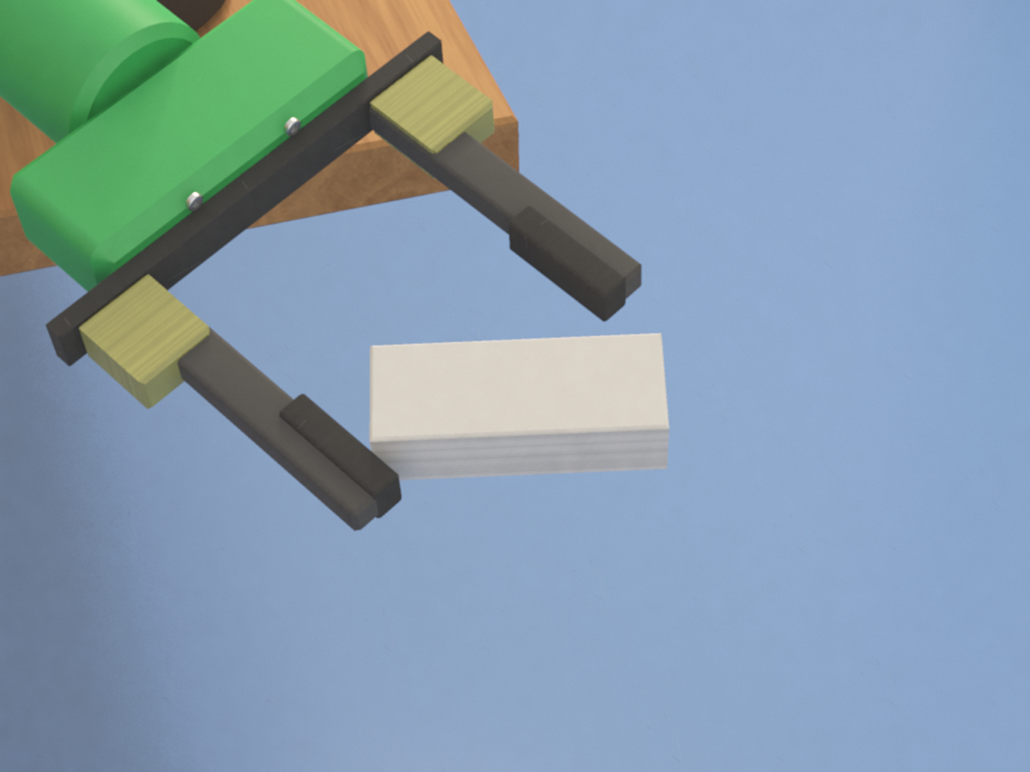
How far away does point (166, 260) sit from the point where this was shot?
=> The depth is 0.56 metres.
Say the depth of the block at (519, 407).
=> About 0.53 metres from the camera.
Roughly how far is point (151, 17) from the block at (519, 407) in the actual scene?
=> Straight line: 0.15 metres.
